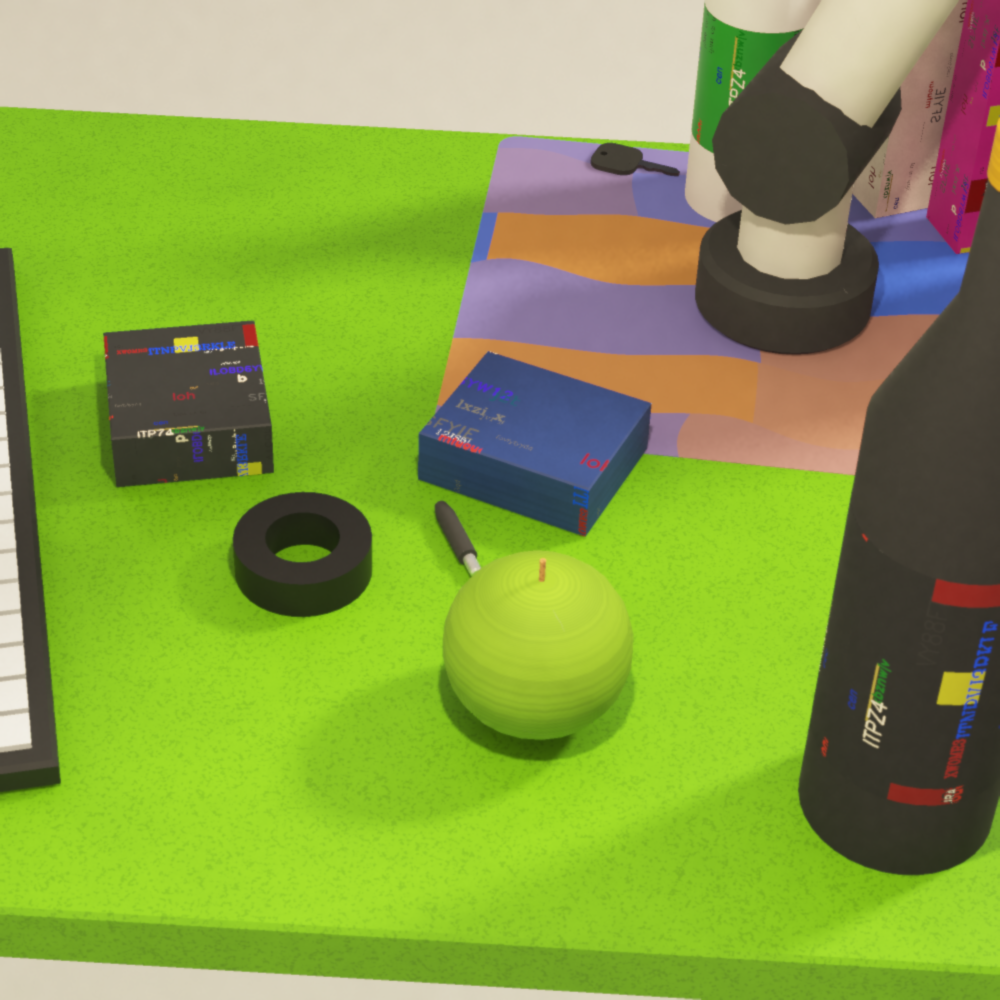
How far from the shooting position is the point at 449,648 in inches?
32.80

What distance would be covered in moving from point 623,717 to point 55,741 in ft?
0.740

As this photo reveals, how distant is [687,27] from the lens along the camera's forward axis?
3.146 metres

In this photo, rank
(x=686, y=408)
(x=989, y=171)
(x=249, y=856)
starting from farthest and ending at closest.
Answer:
(x=686, y=408), (x=249, y=856), (x=989, y=171)

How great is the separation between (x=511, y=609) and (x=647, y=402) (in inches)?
7.63

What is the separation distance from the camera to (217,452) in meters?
0.962

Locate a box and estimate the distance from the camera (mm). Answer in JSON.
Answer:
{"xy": [187, 403], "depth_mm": 967}

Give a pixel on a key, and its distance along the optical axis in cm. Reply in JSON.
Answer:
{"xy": [625, 161], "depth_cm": 118.3}

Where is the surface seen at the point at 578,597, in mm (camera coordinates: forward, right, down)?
(822, 30, 37)

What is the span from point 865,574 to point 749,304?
1.075 feet

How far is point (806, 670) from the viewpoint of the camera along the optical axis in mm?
891

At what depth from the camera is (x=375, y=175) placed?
3.840ft

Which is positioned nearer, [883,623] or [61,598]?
[883,623]

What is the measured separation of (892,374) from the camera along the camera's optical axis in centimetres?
71.6

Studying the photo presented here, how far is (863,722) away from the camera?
30.34 inches

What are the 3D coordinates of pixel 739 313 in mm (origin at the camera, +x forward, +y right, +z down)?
(1047, 117, -91)

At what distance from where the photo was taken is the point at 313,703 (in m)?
0.868

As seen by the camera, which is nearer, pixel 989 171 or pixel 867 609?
pixel 989 171

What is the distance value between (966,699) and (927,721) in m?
0.017
